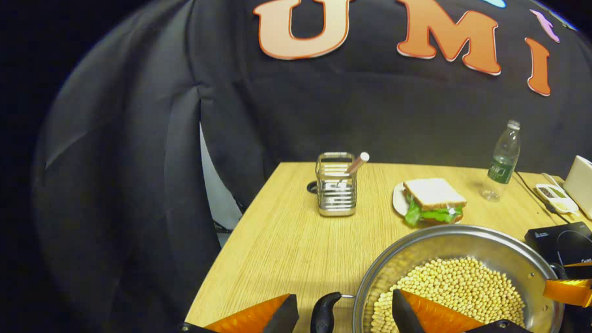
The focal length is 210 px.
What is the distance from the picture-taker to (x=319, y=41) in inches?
19.75

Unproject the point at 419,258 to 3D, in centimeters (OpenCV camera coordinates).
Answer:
(14.6, 12.4, 19.5)

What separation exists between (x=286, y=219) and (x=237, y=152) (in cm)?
43.7

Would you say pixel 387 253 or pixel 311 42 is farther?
pixel 311 42

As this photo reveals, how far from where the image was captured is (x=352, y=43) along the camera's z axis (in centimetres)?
47.9

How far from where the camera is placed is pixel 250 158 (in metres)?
0.74

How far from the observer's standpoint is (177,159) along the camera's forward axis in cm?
57.6

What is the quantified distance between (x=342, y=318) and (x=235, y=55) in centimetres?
77.8

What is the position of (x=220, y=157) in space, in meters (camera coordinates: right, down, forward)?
(-0.273, -0.044, 0.721)

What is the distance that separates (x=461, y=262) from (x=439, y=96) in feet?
1.71

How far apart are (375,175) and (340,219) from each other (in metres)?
0.20

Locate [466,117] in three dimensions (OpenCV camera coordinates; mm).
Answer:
(505, -200, 470)

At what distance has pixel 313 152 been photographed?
2.305ft

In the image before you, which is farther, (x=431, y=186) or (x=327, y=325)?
(x=431, y=186)

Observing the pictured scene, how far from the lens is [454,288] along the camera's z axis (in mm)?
152

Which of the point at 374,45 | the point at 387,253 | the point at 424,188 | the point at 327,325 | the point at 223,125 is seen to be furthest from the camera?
the point at 223,125

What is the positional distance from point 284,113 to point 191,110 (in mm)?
311

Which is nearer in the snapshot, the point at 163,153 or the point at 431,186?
the point at 431,186

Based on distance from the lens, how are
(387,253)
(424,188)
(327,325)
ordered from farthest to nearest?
(424,188)
(387,253)
(327,325)

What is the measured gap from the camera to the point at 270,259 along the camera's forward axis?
0.903 feet

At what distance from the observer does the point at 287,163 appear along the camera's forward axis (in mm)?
631

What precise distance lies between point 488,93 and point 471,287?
63.4cm

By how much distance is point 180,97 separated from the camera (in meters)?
0.56
